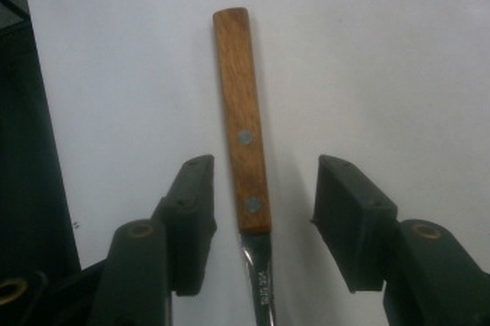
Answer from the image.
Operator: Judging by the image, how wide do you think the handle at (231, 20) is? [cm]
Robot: 1.3 cm.
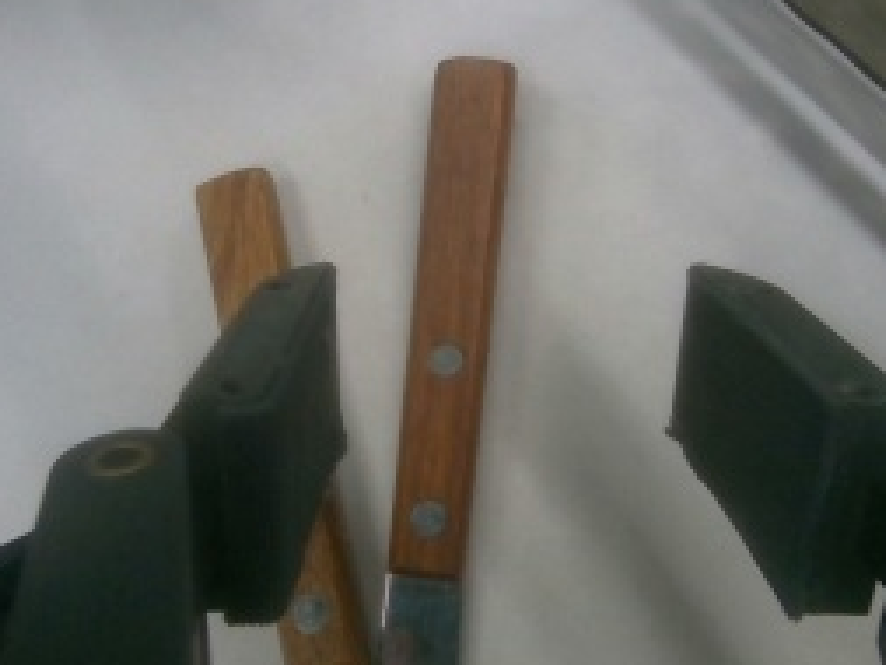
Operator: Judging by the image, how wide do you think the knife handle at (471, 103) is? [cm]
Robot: 1.3 cm.
